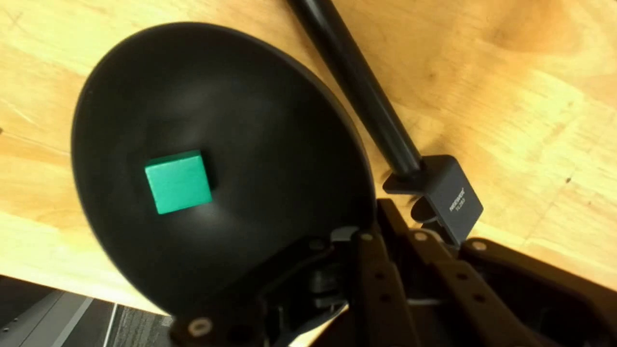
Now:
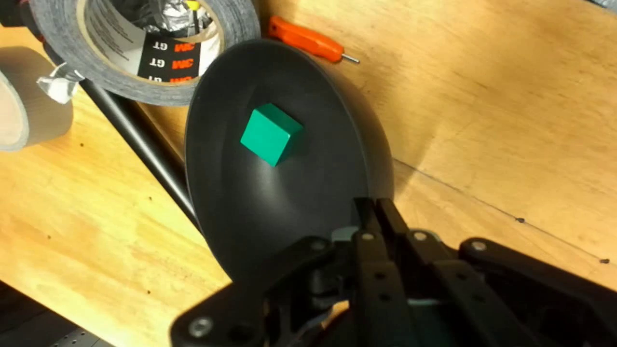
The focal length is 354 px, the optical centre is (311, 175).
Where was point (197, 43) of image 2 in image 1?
out of view
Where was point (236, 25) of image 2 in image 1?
out of view
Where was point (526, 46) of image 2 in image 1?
out of view
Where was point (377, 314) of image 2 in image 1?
on the gripper
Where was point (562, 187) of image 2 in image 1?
out of view
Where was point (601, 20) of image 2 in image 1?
out of view
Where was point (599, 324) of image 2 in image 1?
on the gripper
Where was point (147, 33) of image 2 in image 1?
out of view
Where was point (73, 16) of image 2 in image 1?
out of view
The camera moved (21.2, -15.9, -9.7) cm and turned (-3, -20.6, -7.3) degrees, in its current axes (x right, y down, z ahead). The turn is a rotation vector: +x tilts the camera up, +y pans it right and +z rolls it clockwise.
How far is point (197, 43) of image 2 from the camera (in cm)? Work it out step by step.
Match in image 1: out of view, so can't triangulate
Depth ≈ 26.3 cm
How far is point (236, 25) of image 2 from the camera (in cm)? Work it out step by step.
Match in image 1: out of view, so can't triangulate
Depth ≈ 22.3 cm
